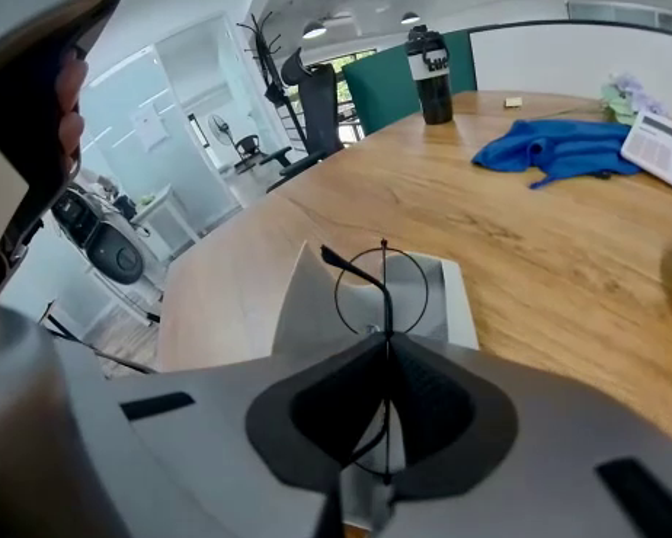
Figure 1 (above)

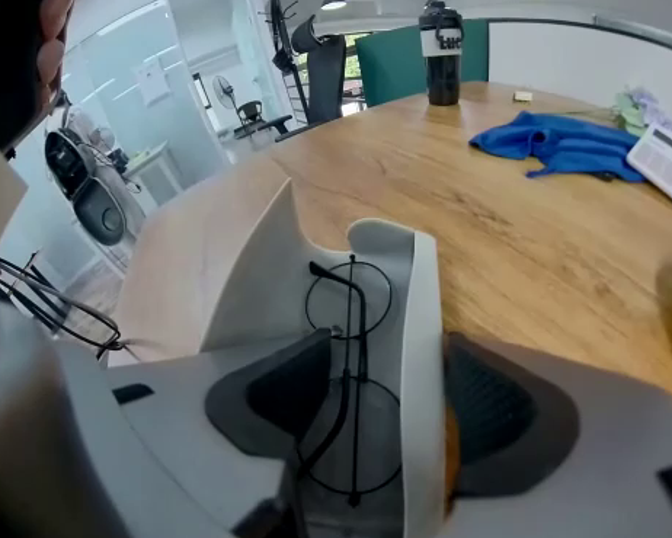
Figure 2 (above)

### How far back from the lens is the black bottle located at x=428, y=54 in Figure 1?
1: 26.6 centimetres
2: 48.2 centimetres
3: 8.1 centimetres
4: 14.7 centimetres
1

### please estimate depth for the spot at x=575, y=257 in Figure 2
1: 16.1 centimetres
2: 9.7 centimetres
2

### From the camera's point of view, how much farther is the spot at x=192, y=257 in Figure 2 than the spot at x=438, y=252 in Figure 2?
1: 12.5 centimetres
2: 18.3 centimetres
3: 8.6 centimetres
3

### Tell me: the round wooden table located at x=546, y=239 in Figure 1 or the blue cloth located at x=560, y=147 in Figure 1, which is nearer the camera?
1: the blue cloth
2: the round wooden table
2

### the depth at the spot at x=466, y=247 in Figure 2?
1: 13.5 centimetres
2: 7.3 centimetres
1

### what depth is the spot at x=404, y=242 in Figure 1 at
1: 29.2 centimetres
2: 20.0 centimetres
2

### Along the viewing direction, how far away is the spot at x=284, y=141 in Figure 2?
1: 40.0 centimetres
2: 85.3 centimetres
1

